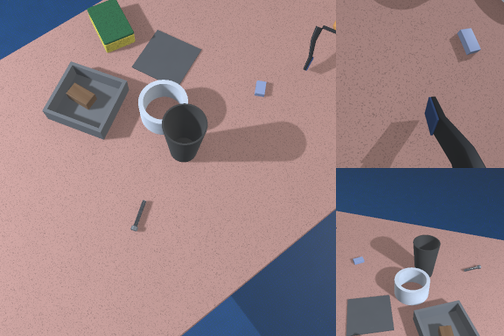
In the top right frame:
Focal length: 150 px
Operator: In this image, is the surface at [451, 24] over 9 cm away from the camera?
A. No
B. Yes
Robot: B.
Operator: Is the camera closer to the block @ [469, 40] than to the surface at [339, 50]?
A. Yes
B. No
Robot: B.
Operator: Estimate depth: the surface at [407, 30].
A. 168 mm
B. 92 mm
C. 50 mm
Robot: A.
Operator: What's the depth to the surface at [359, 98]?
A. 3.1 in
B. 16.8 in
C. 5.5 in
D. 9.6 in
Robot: C.
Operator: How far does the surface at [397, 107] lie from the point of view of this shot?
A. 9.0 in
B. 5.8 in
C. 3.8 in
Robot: B.
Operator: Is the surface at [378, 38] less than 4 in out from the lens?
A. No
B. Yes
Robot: A.
